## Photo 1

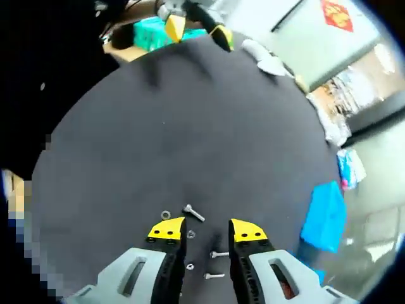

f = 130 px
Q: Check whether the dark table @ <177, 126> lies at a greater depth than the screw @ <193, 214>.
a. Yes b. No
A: a.
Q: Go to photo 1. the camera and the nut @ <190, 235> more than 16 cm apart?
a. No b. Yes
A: a.
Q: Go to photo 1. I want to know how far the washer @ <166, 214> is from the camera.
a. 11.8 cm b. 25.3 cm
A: a.
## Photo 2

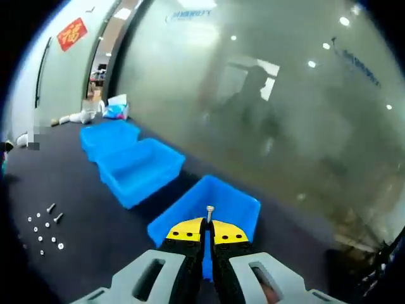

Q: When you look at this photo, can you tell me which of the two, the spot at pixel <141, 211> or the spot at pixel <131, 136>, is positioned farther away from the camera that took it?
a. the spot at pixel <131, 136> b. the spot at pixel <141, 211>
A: a.
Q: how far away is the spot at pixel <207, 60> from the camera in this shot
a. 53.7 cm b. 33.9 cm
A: b.
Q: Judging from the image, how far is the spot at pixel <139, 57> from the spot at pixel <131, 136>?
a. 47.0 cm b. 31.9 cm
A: a.
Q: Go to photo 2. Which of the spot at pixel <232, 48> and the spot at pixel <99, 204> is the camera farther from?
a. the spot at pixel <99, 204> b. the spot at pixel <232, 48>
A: b.
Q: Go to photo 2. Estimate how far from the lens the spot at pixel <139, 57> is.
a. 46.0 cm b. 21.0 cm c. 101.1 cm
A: a.
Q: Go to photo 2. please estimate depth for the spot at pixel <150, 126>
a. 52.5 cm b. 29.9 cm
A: a.
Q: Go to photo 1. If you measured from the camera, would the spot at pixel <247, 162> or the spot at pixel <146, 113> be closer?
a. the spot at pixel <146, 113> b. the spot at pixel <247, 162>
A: a.
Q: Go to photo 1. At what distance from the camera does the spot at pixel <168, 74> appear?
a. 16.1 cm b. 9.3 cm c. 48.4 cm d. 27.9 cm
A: a.
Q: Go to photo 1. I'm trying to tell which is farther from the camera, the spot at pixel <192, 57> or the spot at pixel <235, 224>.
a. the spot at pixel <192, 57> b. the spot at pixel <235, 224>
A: a.
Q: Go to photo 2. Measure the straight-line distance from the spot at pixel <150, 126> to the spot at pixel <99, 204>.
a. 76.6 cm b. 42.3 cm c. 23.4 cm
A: b.
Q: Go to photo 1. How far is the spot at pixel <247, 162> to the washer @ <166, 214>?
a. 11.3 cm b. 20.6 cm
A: a.
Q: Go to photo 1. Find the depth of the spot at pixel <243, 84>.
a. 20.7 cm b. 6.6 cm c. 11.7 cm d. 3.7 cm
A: a.
